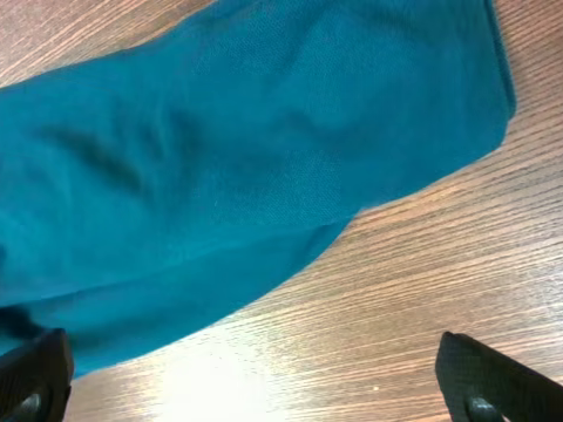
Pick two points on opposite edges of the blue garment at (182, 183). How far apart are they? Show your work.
Actual size ~ 16.1 cm
Edges: (128, 49), (233, 310)
Size in pixels = sqrt((233 - 128)**2 + (310 - 49)**2) = 281 px
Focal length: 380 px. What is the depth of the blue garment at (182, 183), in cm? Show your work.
Depth = focal length * actual size / size in pixels = 380 * 16.1 / 281 = 21.8 cm
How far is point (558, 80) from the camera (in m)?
0.168
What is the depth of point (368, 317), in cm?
21.6
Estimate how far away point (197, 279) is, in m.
0.230
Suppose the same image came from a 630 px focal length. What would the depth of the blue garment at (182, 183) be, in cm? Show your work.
Depth = focal length * actual size / size in pixels = 630 * 16.1 / 281 = 36.1 cm
